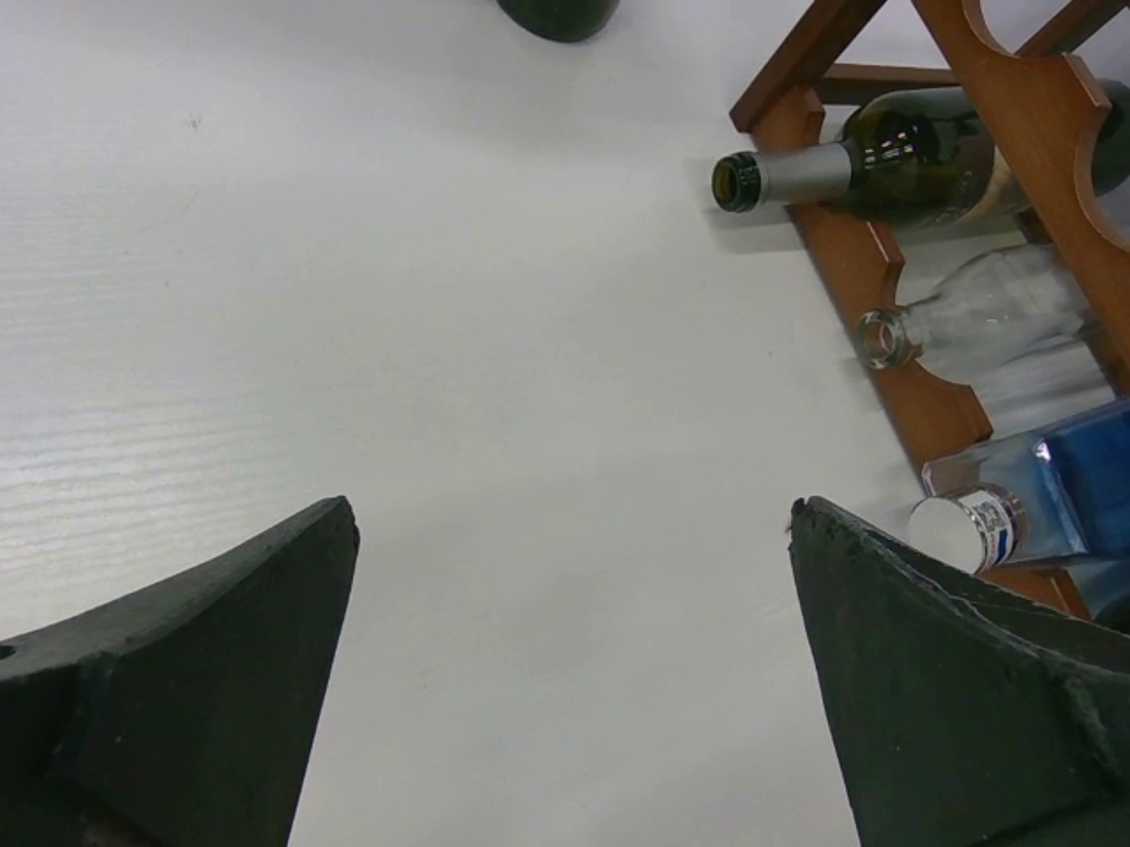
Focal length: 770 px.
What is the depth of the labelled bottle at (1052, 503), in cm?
29.2
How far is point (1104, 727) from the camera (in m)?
0.061
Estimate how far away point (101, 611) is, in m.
0.090
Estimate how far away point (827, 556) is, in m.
0.127
